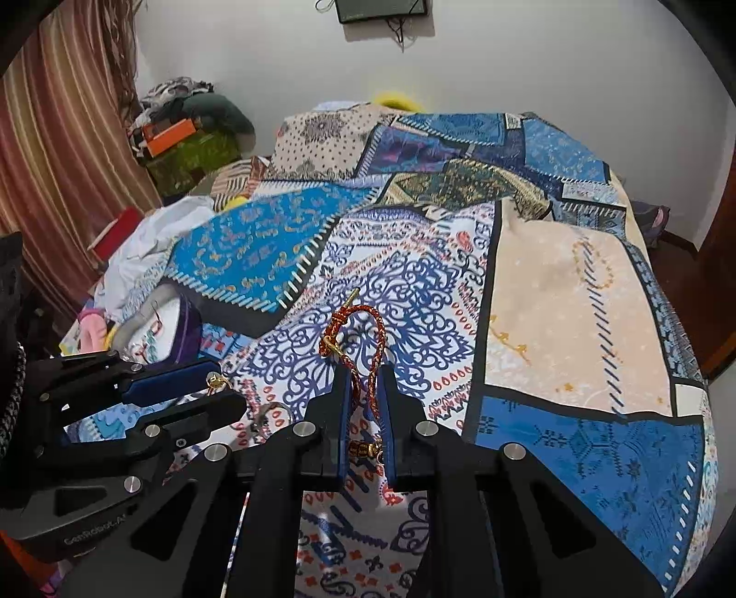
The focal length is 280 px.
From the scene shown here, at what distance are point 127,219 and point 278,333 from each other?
1.26 meters

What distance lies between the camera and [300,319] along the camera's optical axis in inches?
6.87

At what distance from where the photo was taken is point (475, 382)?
13.4 centimetres

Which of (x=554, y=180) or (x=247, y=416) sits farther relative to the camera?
(x=554, y=180)

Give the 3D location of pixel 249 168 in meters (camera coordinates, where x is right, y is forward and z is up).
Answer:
(-0.417, 0.940, 0.521)

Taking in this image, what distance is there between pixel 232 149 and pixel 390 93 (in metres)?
1.02

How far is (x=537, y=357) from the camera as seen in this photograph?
0.14m

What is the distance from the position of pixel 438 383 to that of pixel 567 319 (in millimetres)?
118

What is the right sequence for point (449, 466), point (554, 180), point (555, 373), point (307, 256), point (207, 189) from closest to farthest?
point (449, 466) → point (555, 373) → point (307, 256) → point (554, 180) → point (207, 189)

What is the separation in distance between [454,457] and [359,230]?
244mm

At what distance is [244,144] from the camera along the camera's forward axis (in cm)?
152.9

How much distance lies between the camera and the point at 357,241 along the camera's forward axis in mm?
273

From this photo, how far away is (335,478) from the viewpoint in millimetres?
65

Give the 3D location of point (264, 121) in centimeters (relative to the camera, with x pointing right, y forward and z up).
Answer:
(-55.8, 137.5, 109.1)

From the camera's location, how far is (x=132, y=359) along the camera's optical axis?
0.20 meters

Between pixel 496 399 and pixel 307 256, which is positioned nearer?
pixel 496 399

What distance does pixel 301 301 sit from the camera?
241 mm
